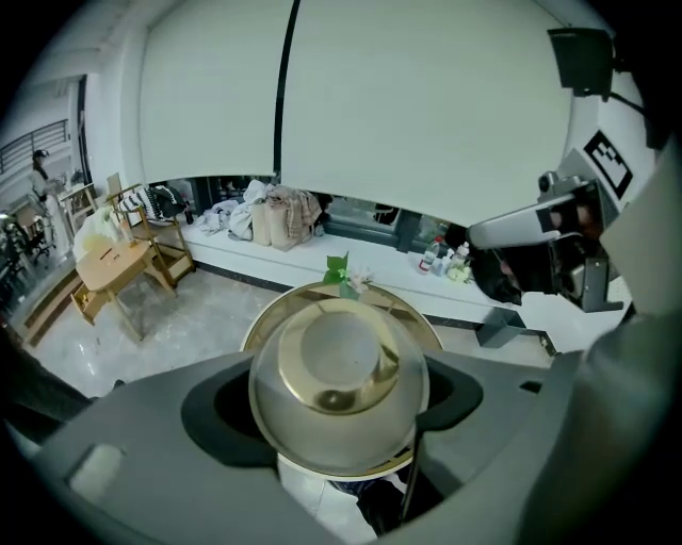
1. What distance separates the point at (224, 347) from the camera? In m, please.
Approximately 0.739 m.
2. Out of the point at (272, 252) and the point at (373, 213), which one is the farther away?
The point at (373, 213) is farther.
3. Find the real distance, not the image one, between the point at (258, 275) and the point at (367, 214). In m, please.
Best guess: 0.915 m.
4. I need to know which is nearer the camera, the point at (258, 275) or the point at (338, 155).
Should be the point at (338, 155).
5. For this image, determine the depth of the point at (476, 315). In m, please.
About 0.889 m from the camera.
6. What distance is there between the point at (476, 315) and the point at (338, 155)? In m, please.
It comes to 1.298 m.
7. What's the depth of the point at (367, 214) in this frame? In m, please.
I'd estimate 1.206 m.
